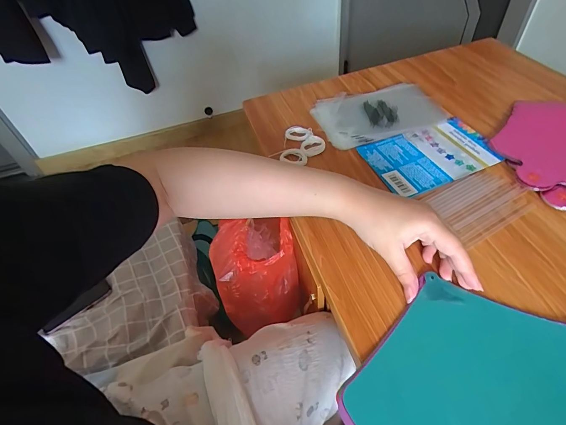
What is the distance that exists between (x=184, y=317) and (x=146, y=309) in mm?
92

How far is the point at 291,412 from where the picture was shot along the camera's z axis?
1.637ft

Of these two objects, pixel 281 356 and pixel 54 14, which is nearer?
pixel 281 356

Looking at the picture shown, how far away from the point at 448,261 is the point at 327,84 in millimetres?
421

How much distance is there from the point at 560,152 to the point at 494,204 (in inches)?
5.22

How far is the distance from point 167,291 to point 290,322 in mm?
321

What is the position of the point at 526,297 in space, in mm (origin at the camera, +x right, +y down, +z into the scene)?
(249, 87, 342)

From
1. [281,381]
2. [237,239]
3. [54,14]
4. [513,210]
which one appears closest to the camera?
[513,210]

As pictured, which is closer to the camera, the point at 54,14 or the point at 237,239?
the point at 237,239

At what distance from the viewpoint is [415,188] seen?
45.4 cm

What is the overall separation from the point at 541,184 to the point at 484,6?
30.53 inches

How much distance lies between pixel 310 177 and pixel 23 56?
5.194ft

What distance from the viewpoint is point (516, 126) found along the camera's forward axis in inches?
20.14

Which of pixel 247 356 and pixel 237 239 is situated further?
pixel 237 239

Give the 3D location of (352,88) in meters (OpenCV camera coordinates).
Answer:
(0.135, -0.243, 0.652)

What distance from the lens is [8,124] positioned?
5.168 ft

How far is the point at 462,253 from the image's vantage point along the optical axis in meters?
0.32

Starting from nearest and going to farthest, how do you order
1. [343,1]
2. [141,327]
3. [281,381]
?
1. [281,381]
2. [141,327]
3. [343,1]

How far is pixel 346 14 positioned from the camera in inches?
70.88

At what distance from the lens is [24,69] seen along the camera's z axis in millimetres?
1403

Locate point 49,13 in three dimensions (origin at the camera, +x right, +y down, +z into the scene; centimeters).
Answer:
(-92.0, -78.4, 131.4)

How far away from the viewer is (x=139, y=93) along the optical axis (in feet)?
5.32

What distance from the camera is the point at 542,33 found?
793mm
